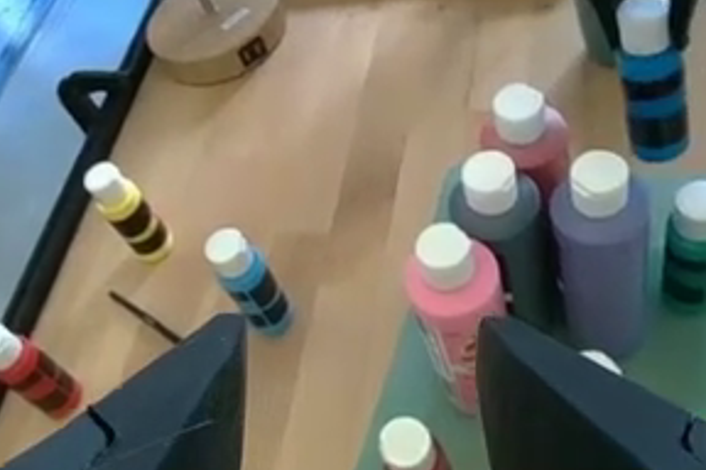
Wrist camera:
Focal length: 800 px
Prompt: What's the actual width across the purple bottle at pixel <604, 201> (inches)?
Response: 1.7 in

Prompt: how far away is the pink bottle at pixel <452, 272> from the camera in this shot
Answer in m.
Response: 0.392 m

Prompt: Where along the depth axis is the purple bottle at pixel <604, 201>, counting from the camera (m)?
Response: 0.388 m

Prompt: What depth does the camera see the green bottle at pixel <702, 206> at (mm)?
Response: 431 mm

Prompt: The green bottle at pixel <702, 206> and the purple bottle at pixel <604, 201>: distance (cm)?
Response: 8.4 cm

